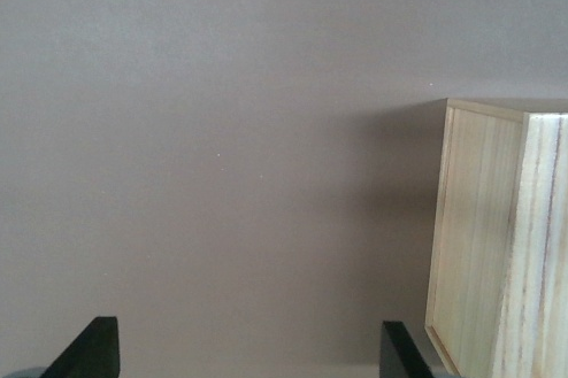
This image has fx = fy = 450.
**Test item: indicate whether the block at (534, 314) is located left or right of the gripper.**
right

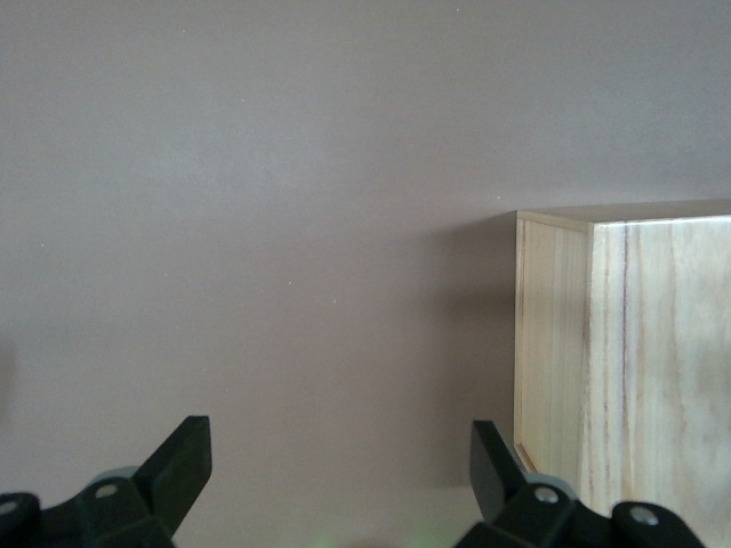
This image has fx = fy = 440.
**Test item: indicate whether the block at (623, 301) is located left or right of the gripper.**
right

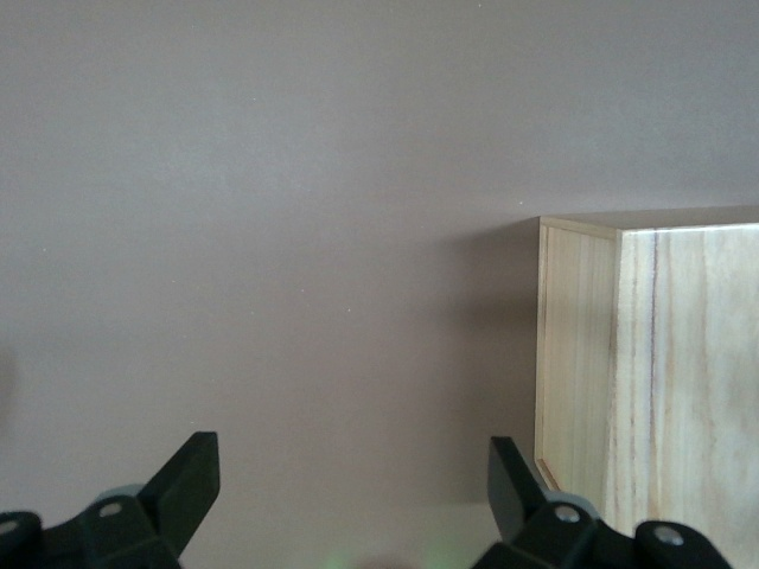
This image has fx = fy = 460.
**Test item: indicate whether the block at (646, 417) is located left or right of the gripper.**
right

